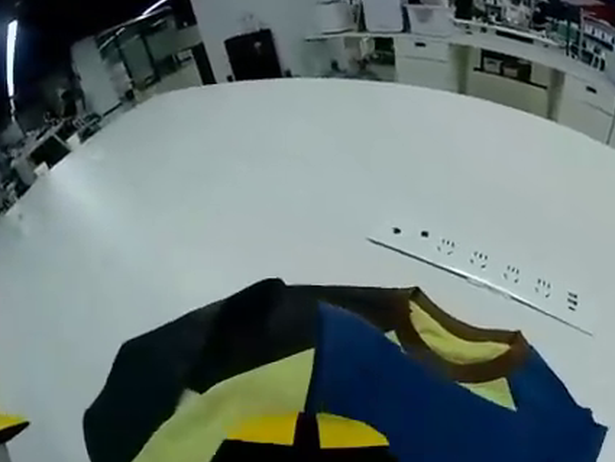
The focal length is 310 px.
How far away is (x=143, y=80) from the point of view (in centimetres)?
489.1

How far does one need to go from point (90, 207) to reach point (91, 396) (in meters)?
0.499

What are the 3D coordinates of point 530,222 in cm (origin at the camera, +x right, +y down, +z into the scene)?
(29.9, -2.2, 33.2)

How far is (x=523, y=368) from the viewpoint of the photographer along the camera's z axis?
19.9 cm

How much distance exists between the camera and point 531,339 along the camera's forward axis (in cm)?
22.3

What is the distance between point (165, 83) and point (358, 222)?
614.4 centimetres

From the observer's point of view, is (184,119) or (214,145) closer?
(214,145)

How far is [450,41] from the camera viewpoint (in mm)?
1495

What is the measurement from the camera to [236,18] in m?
2.073

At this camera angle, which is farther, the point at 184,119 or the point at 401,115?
the point at 184,119

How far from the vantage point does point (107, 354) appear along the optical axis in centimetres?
28.9

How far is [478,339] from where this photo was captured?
0.231 metres

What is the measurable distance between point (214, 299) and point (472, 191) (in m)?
0.373

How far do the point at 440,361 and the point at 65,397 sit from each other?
42.5 cm

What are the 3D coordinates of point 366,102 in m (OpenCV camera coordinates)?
(0.144, -0.319, 0.693)

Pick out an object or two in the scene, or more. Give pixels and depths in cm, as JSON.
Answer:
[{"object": "brown collar", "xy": [459, 339], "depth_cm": 23.6}, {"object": "blue sleeve", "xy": [459, 427], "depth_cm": 17.1}]

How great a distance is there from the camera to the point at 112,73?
443.7cm

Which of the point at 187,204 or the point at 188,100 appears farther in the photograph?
the point at 188,100
